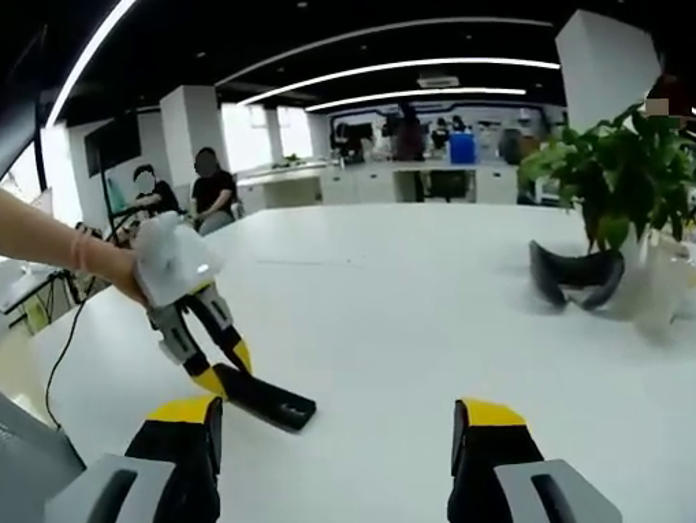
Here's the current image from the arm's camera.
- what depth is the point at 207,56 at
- 2471mm.
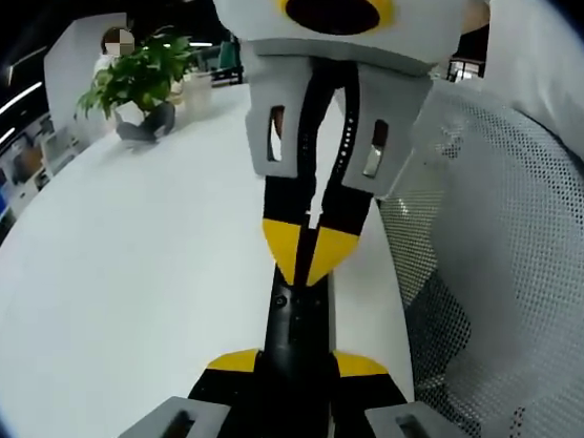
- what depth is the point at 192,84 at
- 461mm.
